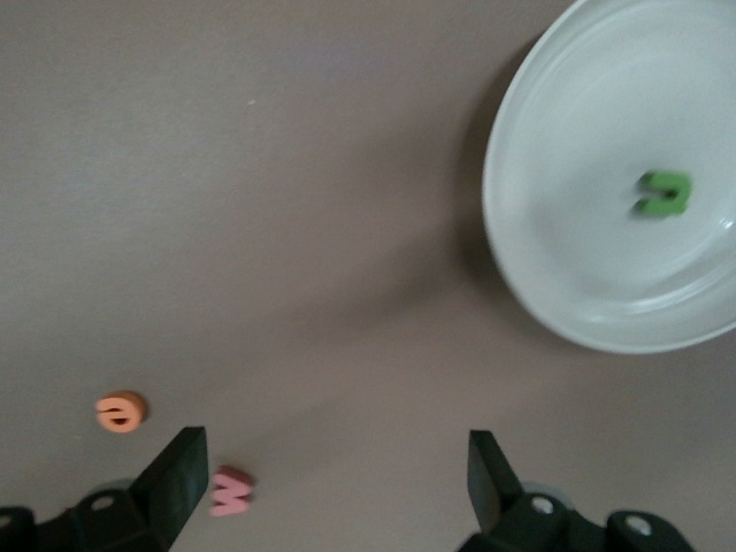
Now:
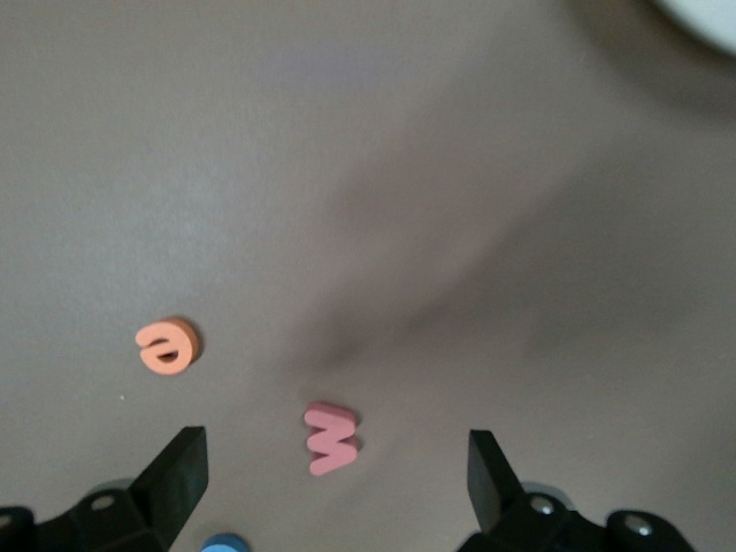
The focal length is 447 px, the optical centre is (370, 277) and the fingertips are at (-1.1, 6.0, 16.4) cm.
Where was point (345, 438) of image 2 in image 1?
[241, 495]
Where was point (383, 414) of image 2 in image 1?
[275, 481]
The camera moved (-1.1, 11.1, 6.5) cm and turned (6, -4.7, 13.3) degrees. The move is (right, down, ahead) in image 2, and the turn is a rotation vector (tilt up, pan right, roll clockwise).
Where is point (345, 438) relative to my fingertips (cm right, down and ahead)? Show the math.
Same point in image 1: (241, 495)
Lens distortion: small
Corrected for the turn = (241, 495) rotated by (-6, 4.7, -13.3) degrees = (334, 573)
Parallax in y = 573 - 438 = 135 px
Pixels from centre = 573 - 277 = 296 px
Depth = (focal length × move down - pixels from centre × move ahead) / parallax = (447 × 11.1 - 296 × 6.5) / 135 = (4961.7 - 1924) / 135 = 3037.7 / 135 = 22.5 cm
Right of the camera = (x - centre x) × depth / focal length = (345 - 370) × 22.5 / 447 = -1.3 cm
Down from the camera = (y - centre y) × depth / focal length = (438 - 277) × 22.5 / 447 = 8.1 cm
Offset = (right, down, depth) - fingertips = (-1.3, 8.1, 22.5) - (-1.1, 6.0, 16.4) = (-0.2, 2.1, 6.1) cm
Would closing now pinch that exact spot? no
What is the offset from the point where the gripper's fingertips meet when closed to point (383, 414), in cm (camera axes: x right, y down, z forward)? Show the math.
Same point in image 1: (275, 481)
Lens distortion: small
Corrected for the turn = (275, 481) rotated by (-6, 4.7, -13.3) degrees = (365, 551)
Parallax in y = 551 - 414 = 137 px
Pixels from centre = 551 - 277 = 274 px
Depth = (focal length × move down - pixels from centre × move ahead) / parallax = (447 × 11.1 - 274 × 6.5) / 137 = (4961.7 - 1781) / 137 = 3180.7 / 137 = 23.2 cm
Right of the camera = (x - centre x) × depth / focal length = (383 - 370) × 23.2 / 447 = 0.7 cm
Down from the camera = (y - centre y) × depth / focal length = (414 - 277) × 23.2 / 447 = 7.1 cm
Offset = (right, down, depth) - fingertips = (0.7, 7.1, 23.2) - (-1.1, 6.0, 16.4) = (1.8, 1.1, 6.8) cm
Would closing now pinch that exact spot? no
